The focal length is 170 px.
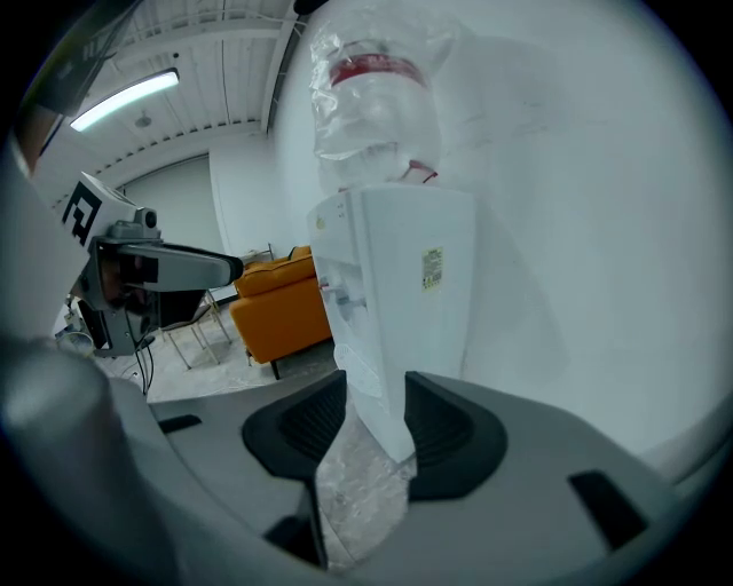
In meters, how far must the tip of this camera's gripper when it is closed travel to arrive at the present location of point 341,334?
0.43

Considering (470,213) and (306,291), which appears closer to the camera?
(470,213)

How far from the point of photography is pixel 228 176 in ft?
6.85

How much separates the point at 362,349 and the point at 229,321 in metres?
2.23

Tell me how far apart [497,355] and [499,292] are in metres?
0.17

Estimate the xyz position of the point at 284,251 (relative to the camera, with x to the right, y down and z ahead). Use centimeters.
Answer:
(-142.6, -60.7, 274.3)

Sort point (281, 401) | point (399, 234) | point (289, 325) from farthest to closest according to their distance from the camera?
1. point (289, 325)
2. point (399, 234)
3. point (281, 401)

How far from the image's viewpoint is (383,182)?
0.892 feet

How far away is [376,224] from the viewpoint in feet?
0.64

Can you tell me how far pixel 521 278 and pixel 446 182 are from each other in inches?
10.54

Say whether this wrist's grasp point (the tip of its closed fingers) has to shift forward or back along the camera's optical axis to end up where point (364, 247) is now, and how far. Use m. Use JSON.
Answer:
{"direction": "forward", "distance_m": 0.099}

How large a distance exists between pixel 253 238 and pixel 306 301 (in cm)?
238.2

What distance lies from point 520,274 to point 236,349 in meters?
1.84

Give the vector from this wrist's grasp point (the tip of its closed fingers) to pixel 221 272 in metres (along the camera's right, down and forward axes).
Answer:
(-0.104, -0.064, 0.001)

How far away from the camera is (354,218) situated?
200 mm

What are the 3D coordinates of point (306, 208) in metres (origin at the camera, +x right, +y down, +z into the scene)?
(-0.527, -0.663, 1.350)

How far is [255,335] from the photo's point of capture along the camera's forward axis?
81.2cm

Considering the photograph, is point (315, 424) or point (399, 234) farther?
point (399, 234)

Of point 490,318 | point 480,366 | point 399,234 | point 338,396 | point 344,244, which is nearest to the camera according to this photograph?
point 338,396

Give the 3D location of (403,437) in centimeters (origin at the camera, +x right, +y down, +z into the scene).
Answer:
(10.1, 43.3, 39.8)

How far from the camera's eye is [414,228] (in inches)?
8.81

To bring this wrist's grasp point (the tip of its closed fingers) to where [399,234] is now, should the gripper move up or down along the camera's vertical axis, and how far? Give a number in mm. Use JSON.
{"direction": "up", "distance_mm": 121}

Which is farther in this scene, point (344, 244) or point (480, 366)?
point (480, 366)

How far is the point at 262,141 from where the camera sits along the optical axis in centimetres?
217.2

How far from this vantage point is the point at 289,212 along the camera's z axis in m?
2.04

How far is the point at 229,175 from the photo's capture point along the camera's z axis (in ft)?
6.87

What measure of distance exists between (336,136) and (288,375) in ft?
3.86
